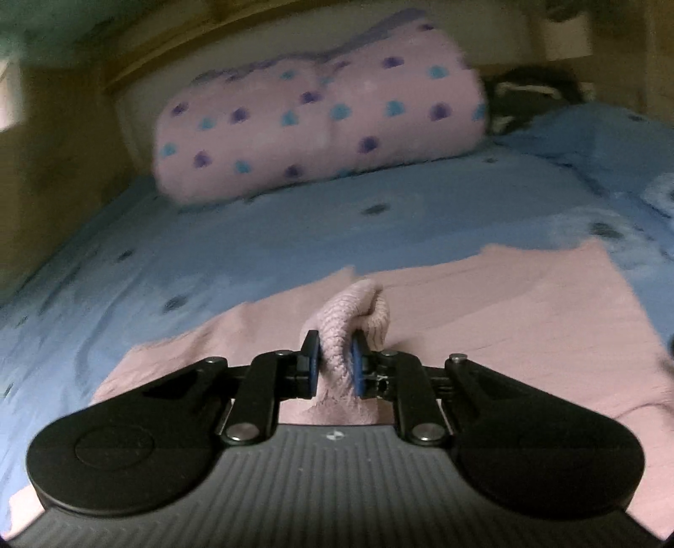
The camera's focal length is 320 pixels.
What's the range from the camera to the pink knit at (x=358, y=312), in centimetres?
15.7 centimetres, roughly.
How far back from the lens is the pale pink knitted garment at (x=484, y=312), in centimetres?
24.5 centimetres from the camera.
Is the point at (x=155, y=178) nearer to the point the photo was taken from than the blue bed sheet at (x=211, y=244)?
No
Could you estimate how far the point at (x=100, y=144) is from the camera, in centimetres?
Roughly 101.5 centimetres.
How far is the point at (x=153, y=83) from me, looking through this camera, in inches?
43.1 inches, roughly.
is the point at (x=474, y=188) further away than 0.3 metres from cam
Yes
